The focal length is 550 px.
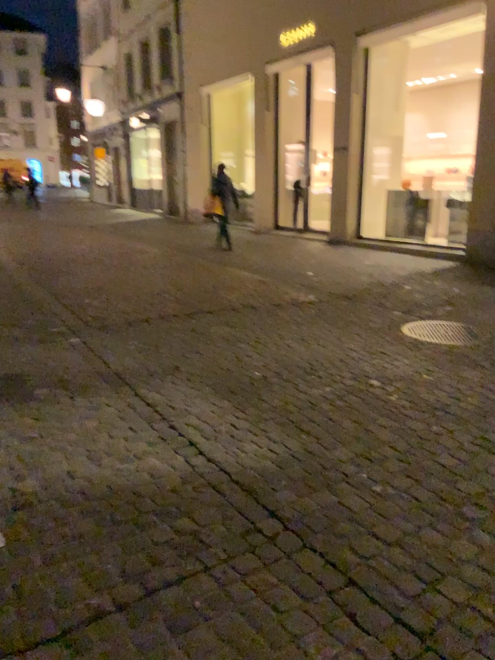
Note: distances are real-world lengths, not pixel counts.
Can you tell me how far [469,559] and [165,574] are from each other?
1.03m

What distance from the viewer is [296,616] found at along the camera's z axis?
1.64 m

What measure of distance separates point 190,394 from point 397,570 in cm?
174

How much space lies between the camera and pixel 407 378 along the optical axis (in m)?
3.51

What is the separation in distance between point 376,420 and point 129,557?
1.54 m

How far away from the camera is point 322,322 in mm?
4887

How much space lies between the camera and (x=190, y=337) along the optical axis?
4.41m

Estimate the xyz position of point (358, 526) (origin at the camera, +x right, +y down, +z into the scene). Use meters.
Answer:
(0.42, 0.76, 2.06)

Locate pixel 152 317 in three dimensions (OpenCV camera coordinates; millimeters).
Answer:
(-852, -51, 4965)

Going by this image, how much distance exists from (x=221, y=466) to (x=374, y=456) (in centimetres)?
71

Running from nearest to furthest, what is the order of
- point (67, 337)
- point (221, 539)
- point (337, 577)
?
point (337, 577) → point (221, 539) → point (67, 337)

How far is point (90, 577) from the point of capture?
1778 millimetres

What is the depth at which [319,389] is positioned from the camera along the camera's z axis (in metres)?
3.36

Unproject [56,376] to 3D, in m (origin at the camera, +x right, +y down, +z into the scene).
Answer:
(-1.24, 0.35, 3.61)

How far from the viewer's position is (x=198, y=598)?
170 centimetres

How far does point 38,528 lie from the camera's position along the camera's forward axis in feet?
6.64

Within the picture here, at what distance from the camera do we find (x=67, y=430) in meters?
2.85

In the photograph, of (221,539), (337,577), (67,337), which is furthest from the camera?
(67,337)

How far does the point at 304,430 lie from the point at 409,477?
622 millimetres

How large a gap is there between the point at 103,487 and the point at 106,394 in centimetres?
107

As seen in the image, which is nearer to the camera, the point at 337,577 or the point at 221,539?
the point at 337,577
